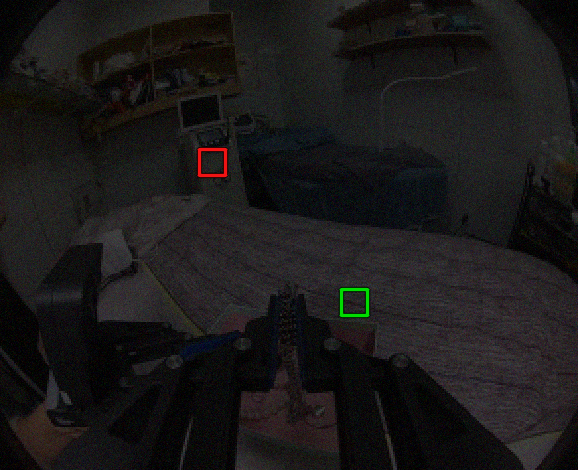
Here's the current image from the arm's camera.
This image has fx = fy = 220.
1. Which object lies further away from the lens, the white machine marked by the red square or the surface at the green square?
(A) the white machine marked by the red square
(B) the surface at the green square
A
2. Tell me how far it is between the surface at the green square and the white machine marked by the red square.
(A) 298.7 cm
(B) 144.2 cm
B
